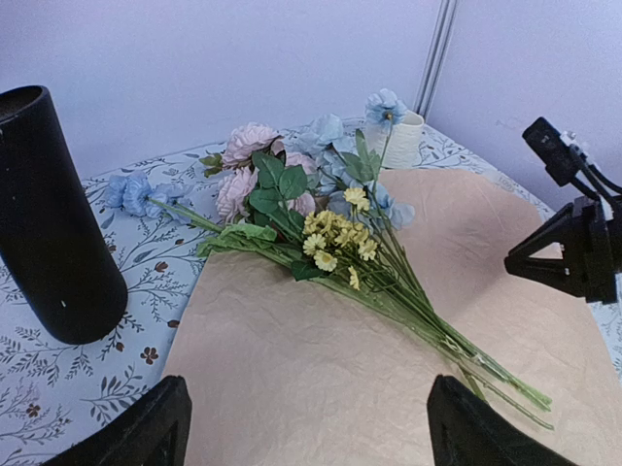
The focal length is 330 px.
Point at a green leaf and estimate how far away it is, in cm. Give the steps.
Location: (293, 182)
Edge pixels: (292, 167), (292, 199)
Size in pixels = 199 - 167 = 32 px
True size: about 3.6 cm
Depth = focal length * true size / size in pixels = 330 * 3.6 / 32 = 37.1 cm
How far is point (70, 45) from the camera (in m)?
0.30
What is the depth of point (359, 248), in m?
0.32
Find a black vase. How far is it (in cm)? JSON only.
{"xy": [54, 252], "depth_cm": 18.4}
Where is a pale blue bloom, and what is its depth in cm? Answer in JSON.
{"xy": [385, 109], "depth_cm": 43.3}
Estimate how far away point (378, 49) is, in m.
0.61
